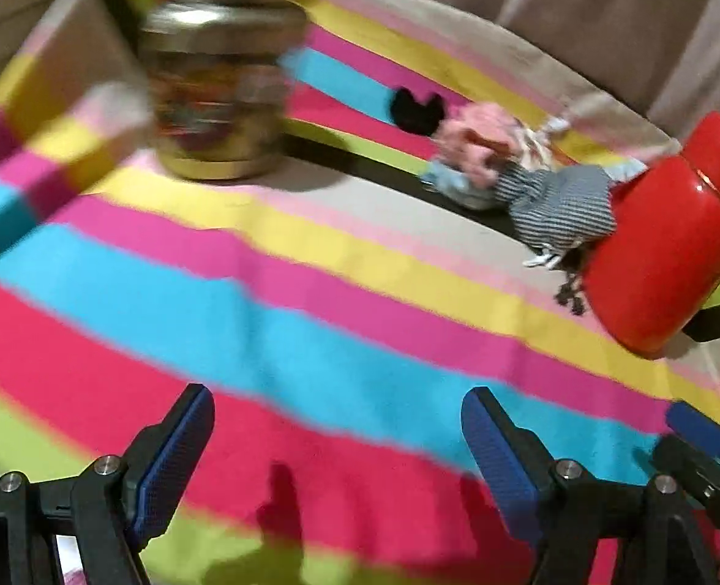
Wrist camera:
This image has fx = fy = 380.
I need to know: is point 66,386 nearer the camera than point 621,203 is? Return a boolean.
true
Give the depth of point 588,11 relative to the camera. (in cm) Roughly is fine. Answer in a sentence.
The range from the camera to point 588,11 is 34 centimetres.
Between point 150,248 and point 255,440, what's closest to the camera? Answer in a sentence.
Between point 150,248 and point 255,440, the one more in the foreground is point 255,440.
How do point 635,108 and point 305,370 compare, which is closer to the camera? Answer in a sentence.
Of point 635,108 and point 305,370, the lower depth value goes to point 305,370.
